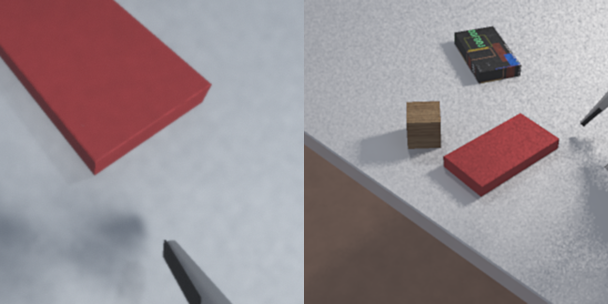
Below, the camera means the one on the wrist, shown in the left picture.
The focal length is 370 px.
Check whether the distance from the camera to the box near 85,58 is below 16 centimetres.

No

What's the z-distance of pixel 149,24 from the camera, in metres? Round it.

Approximately 0.26 metres

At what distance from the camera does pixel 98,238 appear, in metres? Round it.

Approximately 0.20 metres

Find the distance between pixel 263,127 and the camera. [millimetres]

Approximately 238 millimetres

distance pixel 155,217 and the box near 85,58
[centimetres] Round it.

Approximately 10 centimetres

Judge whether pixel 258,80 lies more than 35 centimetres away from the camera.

No

